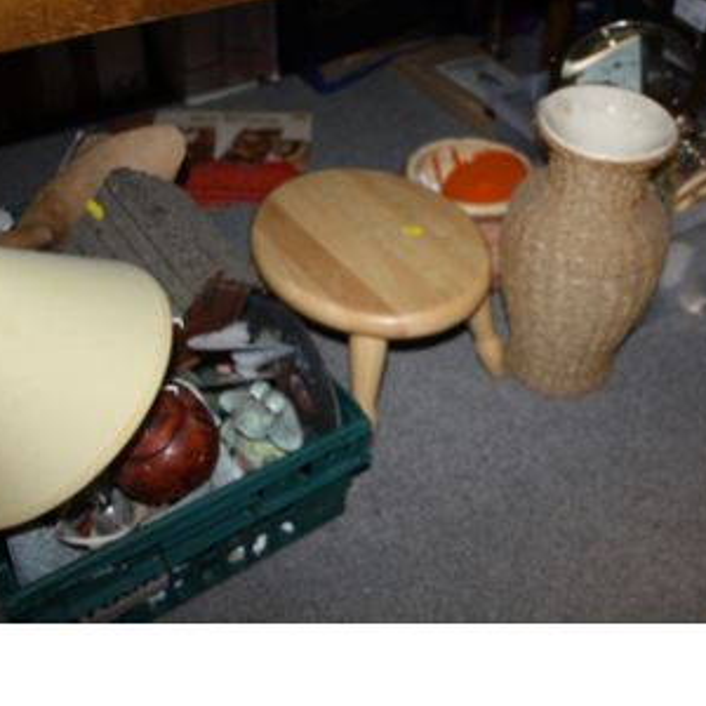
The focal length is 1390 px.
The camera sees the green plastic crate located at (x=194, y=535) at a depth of 146.5 cm.
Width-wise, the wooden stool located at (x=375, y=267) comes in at 25.5 cm.
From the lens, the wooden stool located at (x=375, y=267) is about 164.7 cm away.
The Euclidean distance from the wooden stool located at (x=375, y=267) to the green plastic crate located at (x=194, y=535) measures 38.0 cm.
